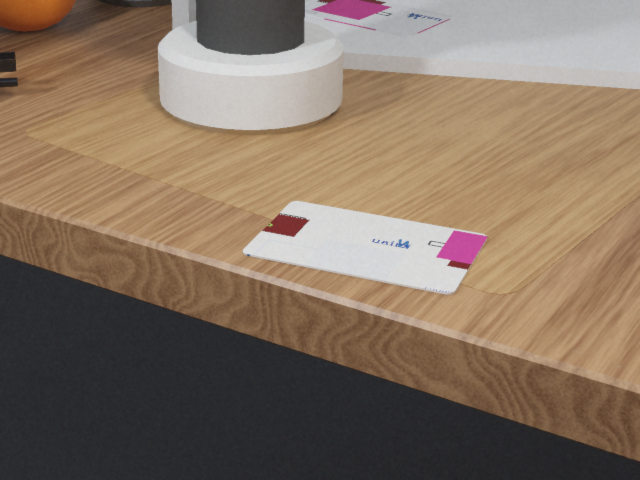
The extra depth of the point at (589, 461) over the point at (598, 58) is 716 mm.
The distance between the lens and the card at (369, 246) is 485 mm.
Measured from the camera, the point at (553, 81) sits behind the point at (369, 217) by 161 mm.
